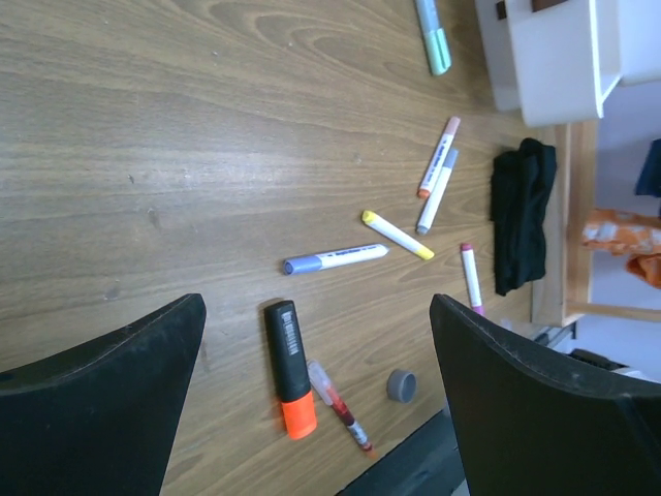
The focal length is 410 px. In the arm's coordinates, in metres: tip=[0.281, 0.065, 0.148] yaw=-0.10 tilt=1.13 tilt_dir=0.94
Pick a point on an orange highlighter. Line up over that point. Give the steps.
Orange highlighter: at (283, 333)
Going straight down, the gripper lands at: (159, 287)
Gap right in the picture ≈ 0.087 m
Gap up in the picture ≈ -0.037 m
Picture right, in the arm's axes = (cos(yaw), sin(yaw)) = (cos(-0.10), sin(-0.10)) = (0.995, -0.100)
Picture up, in the arm's axes = (-sin(yaw), cos(yaw)) = (0.100, 0.995)
Move = gap right · picture right + gap up · picture up = 0.087 · (0.995, -0.100) + (-0.037) · (0.100, 0.995) = (0.083, -0.046) m
New position = tip + move = (0.281, 0.065) + (0.083, -0.046) = (0.364, 0.019) m
Length of the move = √(0.083² + (-0.046)²) = 0.095 m
Lined up already (within 0.02 m)? 0.095 ≥ 0.02, so no
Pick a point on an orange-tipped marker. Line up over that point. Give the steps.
Orange-tipped marker: at (439, 155)
Going straight down, the gripper lands at: (159, 287)
Gap right in the picture ≈ 0.315 m
Gap up in the picture ≈ 0.136 m
Picture right, in the arm's axes = (cos(yaw), sin(yaw)) = (cos(-0.10), sin(-0.10)) = (0.995, -0.100)
Picture up, in the arm's axes = (-sin(yaw), cos(yaw)) = (0.100, 0.995)
Move = gap right · picture right + gap up · picture up = 0.315 · (0.995, -0.100) + 0.136 · (0.100, 0.995) = (0.327, 0.104) m
New position = tip + move = (0.281, 0.065) + (0.327, 0.104) = (0.608, 0.169) m
Length of the move = √(0.327² + 0.104²) = 0.343 m
Lined up already (within 0.02 m)? 0.343 ≥ 0.02, so no
